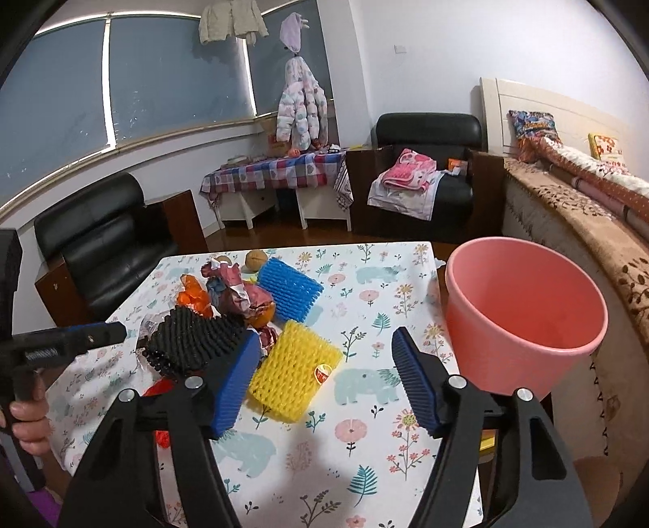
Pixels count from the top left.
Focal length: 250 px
Report the depth value at the spot at (441,230).
Answer:
around 4.2 ft
Camera-to-spot at (254,208) range?
Answer:
around 6.7 ft
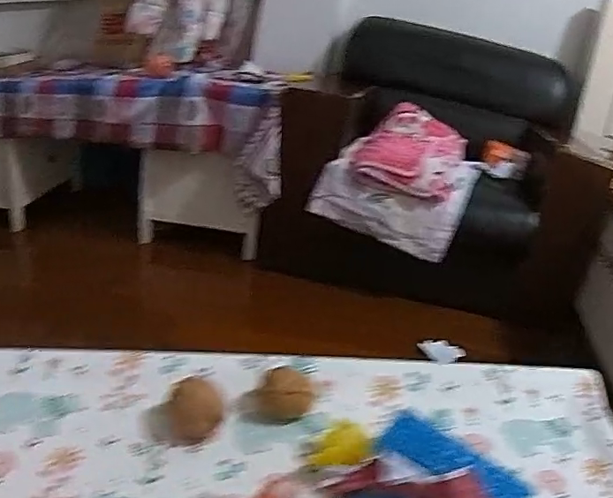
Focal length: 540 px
Report the depth value at the spot at (286,235).
Answer:
around 5.1 ft
Camera-to-spot at (80,72) range?
Answer:
around 5.3 ft
